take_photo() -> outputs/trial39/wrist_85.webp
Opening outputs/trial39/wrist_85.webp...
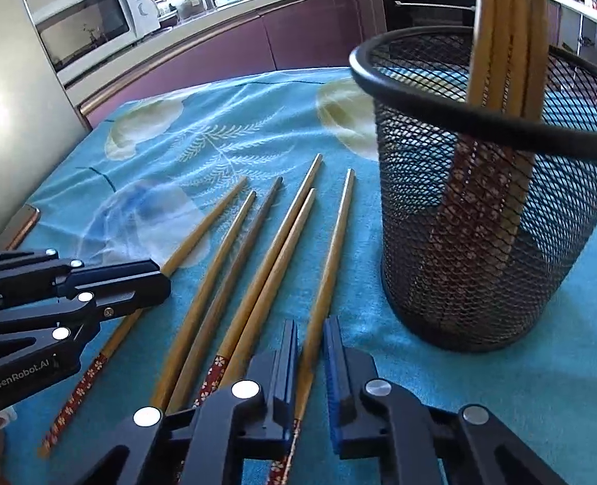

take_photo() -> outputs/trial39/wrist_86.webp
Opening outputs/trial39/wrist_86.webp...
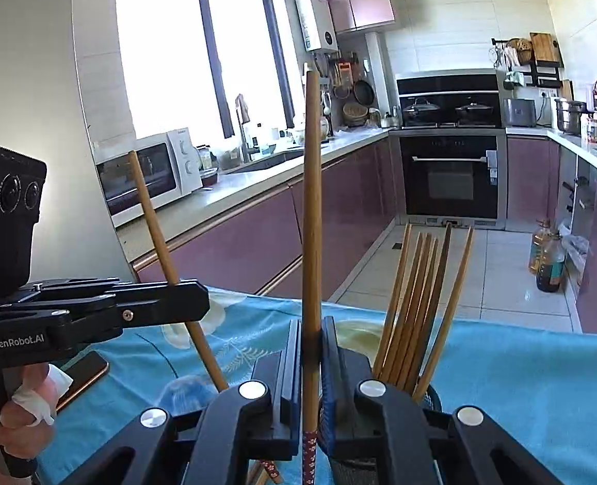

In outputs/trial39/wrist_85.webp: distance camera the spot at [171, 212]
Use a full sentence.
The camera is separated from the spot at [171, 212] by 20.8 cm.
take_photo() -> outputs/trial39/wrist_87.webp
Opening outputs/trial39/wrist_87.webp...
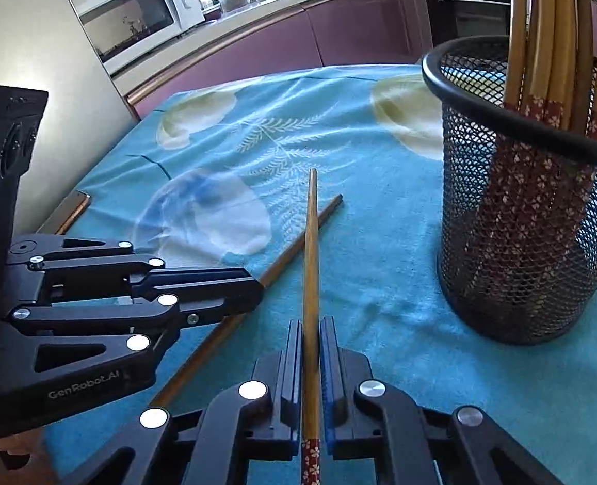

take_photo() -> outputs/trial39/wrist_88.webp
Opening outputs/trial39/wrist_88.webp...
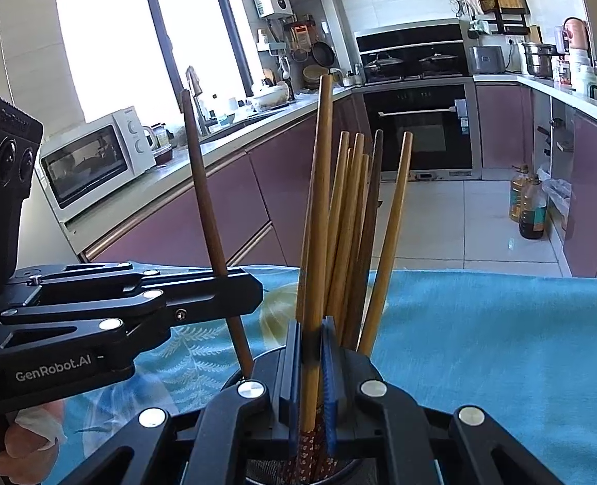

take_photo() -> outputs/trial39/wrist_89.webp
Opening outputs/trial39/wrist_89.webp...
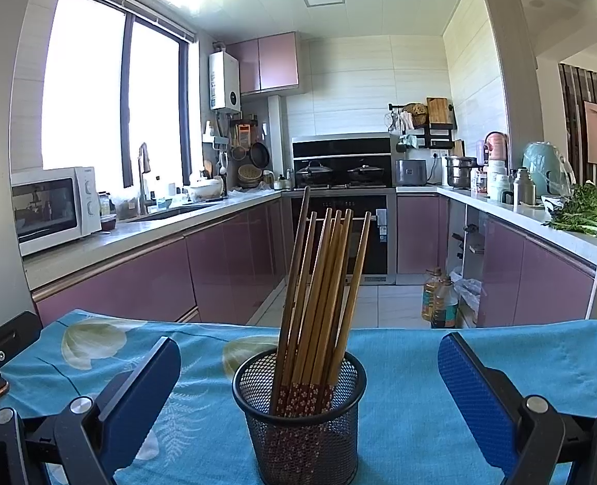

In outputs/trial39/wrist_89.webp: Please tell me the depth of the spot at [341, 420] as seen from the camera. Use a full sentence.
The camera sees the spot at [341, 420] at a depth of 16.0 cm.
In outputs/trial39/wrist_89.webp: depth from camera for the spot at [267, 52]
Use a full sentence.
The camera sees the spot at [267, 52] at a depth of 252.9 cm.
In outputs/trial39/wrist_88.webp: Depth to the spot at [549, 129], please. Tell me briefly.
The spot at [549, 129] sits 122.8 cm from the camera.
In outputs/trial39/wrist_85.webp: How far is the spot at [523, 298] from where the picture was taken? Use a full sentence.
The picture puts the spot at [523, 298] at a depth of 8.2 cm.
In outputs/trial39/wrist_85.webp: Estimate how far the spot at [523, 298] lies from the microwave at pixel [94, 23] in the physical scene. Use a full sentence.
Taking depth into account, the microwave at pixel [94, 23] and the spot at [523, 298] are 101.4 cm apart.
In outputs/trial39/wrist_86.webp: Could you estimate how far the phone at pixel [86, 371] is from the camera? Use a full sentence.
The distance from the camera to the phone at pixel [86, 371] is 38.4 cm.
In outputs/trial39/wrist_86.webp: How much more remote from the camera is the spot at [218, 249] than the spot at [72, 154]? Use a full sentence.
Measured from the camera, the spot at [218, 249] sits behind the spot at [72, 154] by 46.4 cm.
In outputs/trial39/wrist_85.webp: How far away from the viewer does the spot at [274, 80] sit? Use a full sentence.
The distance from the camera to the spot at [274, 80] is 29.4 cm.
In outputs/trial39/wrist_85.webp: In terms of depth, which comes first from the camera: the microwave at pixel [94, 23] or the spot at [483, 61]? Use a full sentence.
Checking the microwave at pixel [94, 23] against the spot at [483, 61], the one with less depth is the spot at [483, 61].
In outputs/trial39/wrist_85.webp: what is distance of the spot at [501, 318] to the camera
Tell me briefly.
The spot at [501, 318] is at a depth of 9.0 cm.
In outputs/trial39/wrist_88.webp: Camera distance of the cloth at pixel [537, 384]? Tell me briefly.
The depth of the cloth at pixel [537, 384] is 17.3 cm.
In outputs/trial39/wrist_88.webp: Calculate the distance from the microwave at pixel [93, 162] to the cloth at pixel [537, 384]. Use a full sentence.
A string stretched from the microwave at pixel [93, 162] to the cloth at pixel [537, 384] would measure 107.3 cm.
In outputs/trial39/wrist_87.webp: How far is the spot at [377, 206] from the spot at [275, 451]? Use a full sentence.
A string stretched from the spot at [377, 206] to the spot at [275, 451] would measure 14.3 cm.
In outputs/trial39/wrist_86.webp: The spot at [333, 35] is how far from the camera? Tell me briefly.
The spot at [333, 35] sits 230.6 cm from the camera.
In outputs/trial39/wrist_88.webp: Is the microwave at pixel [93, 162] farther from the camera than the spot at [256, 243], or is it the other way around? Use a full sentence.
Depth comparison of the microwave at pixel [93, 162] and the spot at [256, 243]: the farther is the spot at [256, 243].
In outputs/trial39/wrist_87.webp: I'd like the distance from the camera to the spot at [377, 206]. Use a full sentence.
Measured from the camera, the spot at [377, 206] is 17.7 cm away.
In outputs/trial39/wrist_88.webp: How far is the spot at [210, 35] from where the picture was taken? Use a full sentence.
Looking through the camera, the spot at [210, 35] is about 183.4 cm away.
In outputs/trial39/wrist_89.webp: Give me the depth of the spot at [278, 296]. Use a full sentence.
The z-distance from the camera to the spot at [278, 296] is 243.8 cm.
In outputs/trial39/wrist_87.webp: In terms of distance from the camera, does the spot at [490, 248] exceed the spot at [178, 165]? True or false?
false
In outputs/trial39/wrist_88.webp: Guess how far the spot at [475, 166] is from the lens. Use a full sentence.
The camera is separated from the spot at [475, 166] by 202.1 cm.
